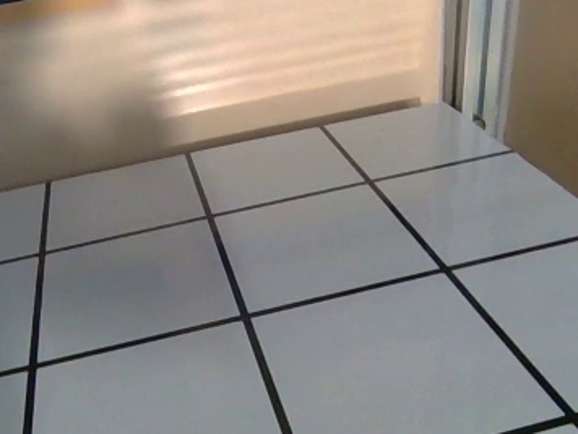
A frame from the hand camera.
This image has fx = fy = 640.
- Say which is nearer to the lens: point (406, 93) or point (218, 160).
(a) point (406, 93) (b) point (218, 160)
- (b) point (218, 160)
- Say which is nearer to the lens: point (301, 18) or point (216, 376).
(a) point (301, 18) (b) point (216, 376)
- (b) point (216, 376)
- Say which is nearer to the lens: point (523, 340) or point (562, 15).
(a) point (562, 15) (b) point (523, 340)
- (b) point (523, 340)
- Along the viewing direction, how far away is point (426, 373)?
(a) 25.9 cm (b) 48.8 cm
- (a) 25.9 cm
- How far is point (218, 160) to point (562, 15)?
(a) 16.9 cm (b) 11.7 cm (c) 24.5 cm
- (c) 24.5 cm
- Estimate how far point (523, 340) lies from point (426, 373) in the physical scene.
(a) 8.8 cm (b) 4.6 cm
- (b) 4.6 cm
